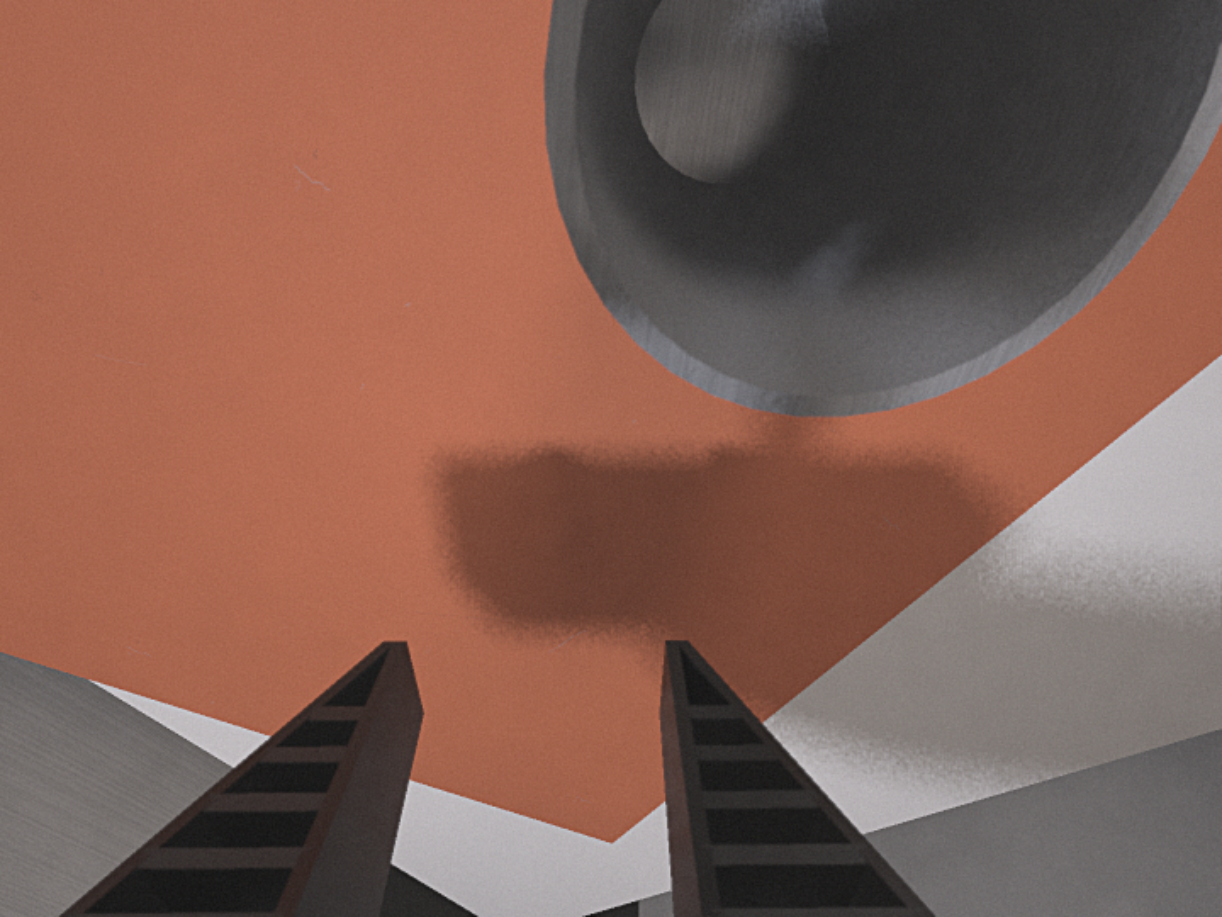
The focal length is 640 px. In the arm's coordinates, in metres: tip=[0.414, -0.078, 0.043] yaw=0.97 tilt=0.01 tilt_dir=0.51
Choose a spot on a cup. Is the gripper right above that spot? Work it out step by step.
Cup: pixel (868, 179)
Going straight down, the gripper lands at: (564, 403)
Gap right in the image ≈ 0.059 m
Gap up in the image ≈ 0.067 m
Image right, in the arm's axes = (cos(yaw), sin(yaw)) = (cos(0.97), sin(0.97)) = (0.565, 0.825)
Image up, in the arm's axes = (-sin(yaw), cos(yaw)) = (-0.825, 0.565)
Move = gap right · image right + gap up · image up = 0.059 · (0.565, 0.825) + 0.067 · (-0.825, 0.565) = (-0.022, 0.087) m
New position = tip + move = (0.414, -0.078) + (-0.022, 0.087) = (0.392, 0.009) m
Length of the move = √((-0.022)² + 0.087²) = 0.090 m
Lined up (within 0.02 m)? 0.090 ≥ 0.02, so no
